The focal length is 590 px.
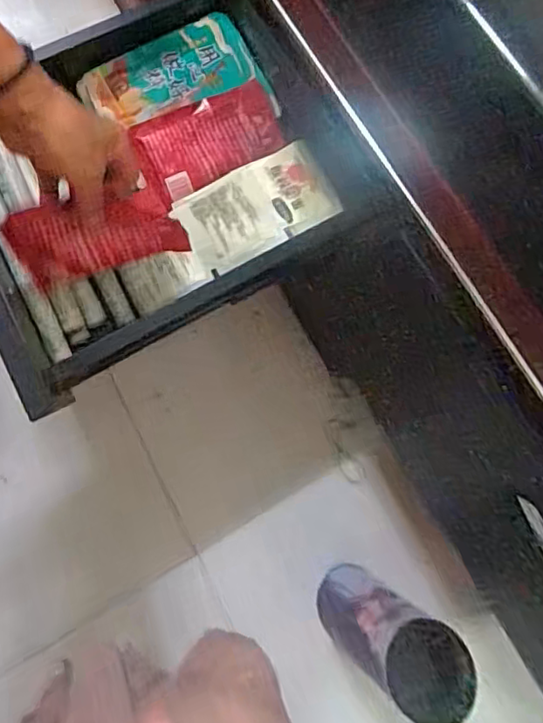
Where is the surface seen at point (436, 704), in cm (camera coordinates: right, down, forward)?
(10.4, 22.6, 55.8)

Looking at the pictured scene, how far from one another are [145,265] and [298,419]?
0.27 m

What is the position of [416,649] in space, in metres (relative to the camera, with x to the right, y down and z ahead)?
(0.094, 0.195, 0.562)

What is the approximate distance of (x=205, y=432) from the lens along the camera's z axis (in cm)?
66.3

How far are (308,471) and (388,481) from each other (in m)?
0.08

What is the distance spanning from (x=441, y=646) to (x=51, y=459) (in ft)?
1.18

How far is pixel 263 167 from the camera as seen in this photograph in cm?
47.9

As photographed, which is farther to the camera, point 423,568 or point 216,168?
point 423,568

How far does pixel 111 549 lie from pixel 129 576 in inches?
1.13

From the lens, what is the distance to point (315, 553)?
2.331 feet

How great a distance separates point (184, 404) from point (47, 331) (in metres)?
0.23

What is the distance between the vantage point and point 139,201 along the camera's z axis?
407 mm

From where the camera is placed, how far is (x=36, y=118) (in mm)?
312

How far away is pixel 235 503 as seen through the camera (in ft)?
2.19

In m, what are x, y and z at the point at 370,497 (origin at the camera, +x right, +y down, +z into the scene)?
(0.087, 0.120, 0.711)

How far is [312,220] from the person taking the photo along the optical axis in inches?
18.99

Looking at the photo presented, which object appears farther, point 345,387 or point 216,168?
point 345,387

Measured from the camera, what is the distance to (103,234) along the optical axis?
0.41 meters

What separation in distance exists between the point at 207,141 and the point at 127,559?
1.352ft

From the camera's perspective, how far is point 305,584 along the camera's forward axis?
2.321ft
